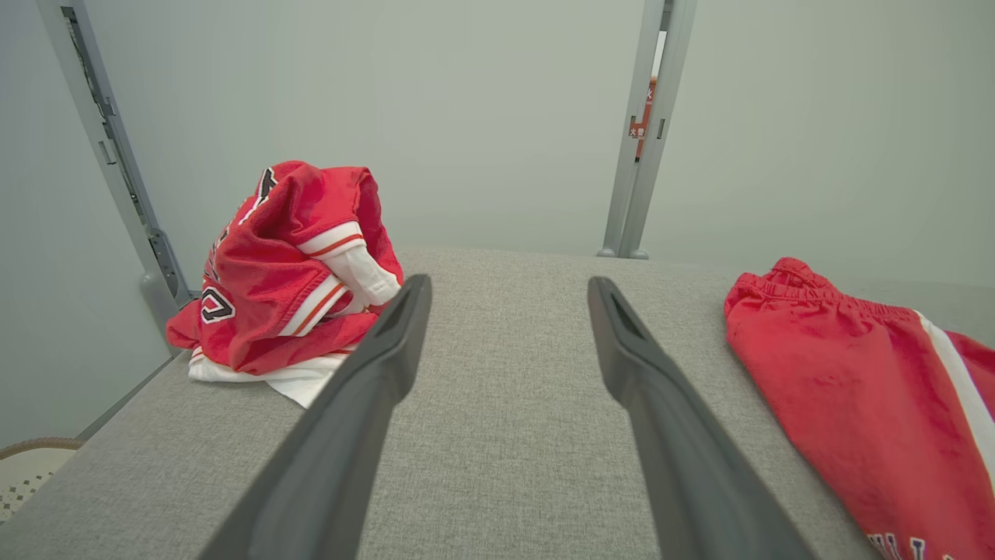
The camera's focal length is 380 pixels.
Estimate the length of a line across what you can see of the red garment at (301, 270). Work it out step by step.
Physical size ≈ 18.1 cm
Edge pixels: (234, 370), (369, 171)
Size in the image = √((369 − 234)² + (370 − 171)²) = 240 px
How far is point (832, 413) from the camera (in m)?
0.219
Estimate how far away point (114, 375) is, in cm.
57.6
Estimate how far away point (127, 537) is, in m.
0.184
